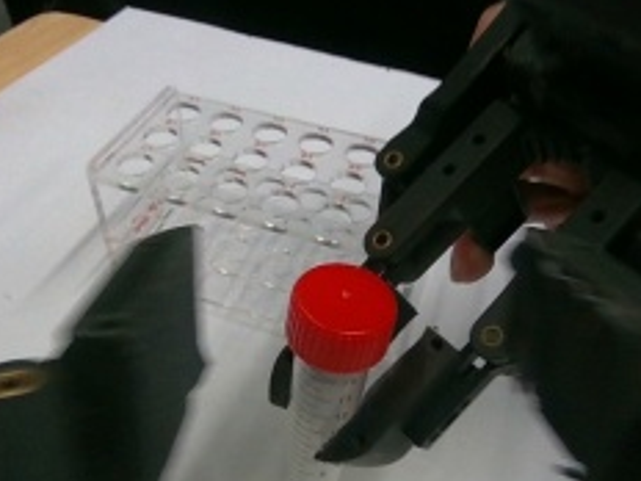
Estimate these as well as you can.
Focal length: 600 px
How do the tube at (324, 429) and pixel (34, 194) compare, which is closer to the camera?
the tube at (324, 429)
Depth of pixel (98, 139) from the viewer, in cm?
40.5 cm
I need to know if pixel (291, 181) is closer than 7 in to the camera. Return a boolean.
false
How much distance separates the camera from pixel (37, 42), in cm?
53.6 cm
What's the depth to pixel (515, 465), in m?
0.256 m
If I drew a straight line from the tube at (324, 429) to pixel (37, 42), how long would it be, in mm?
525 mm
